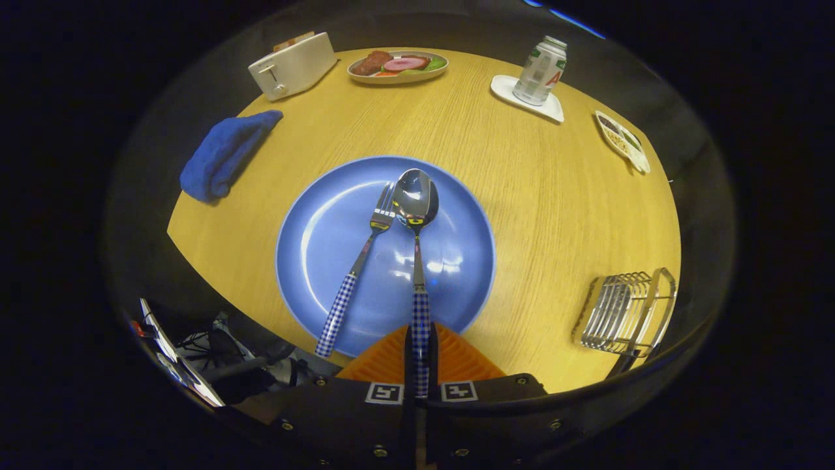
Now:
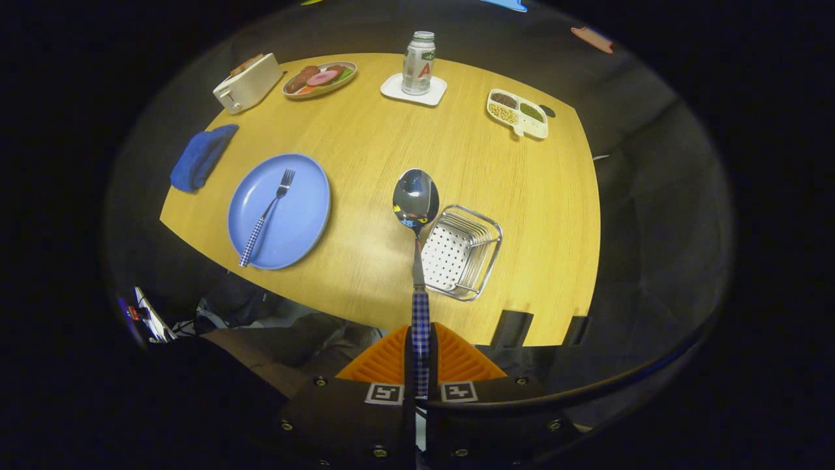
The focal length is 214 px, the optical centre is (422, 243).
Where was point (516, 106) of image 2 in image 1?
[620, 133]
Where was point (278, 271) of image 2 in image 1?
hidden
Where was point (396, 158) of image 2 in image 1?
[550, 186]
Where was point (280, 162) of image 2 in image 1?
[376, 167]
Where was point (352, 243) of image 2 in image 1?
[512, 309]
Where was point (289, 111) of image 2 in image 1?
[364, 98]
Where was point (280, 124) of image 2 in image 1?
[354, 113]
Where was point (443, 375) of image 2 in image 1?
on the gripper
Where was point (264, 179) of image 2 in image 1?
[343, 193]
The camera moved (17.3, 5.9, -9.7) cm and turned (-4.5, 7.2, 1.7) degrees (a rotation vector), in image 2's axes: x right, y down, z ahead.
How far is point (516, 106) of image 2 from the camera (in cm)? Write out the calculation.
Same point in image 1: (620, 133)
Lens distortion: too large to triangulate
Estimated depth ≈ 36.8 cm
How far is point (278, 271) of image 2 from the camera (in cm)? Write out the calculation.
Same point in image 1: hidden, so can't triangulate
Estimated depth ≈ 28.7 cm
